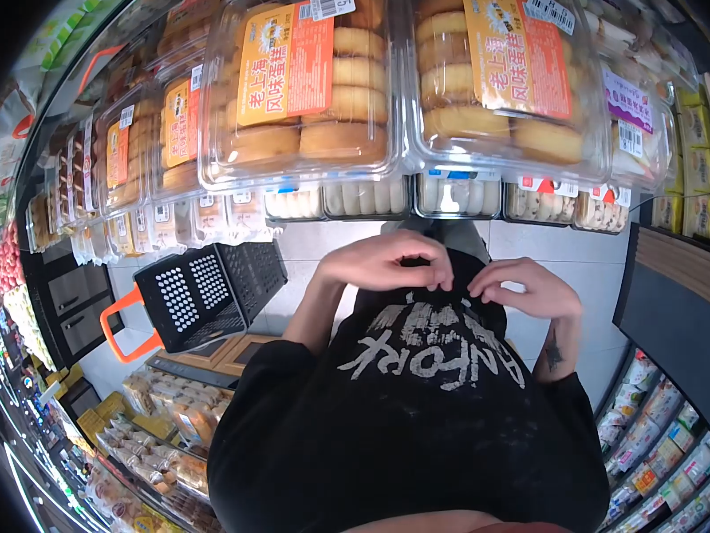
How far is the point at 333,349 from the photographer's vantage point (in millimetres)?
304

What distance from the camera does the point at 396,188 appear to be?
43.5 cm

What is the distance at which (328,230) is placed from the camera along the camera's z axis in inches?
48.73

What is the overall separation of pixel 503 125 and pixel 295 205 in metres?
0.478

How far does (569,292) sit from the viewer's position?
0.251 meters

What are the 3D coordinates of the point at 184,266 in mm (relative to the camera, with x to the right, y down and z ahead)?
(-799, -7, 1099)

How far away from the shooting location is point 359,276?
0.889 ft

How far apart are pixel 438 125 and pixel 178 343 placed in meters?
1.208

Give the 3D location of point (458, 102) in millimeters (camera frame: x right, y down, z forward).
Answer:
(62, -102, 138)

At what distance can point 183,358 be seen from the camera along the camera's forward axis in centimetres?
113.9

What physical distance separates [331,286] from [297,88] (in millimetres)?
205

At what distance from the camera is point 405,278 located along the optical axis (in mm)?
254

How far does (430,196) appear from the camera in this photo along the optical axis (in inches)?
16.70

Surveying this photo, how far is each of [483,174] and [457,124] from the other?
29.0cm

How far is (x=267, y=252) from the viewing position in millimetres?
1210

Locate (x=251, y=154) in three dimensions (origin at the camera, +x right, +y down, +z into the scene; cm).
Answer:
(-7.4, -7.9, 17.1)

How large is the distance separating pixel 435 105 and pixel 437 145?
1.10 inches
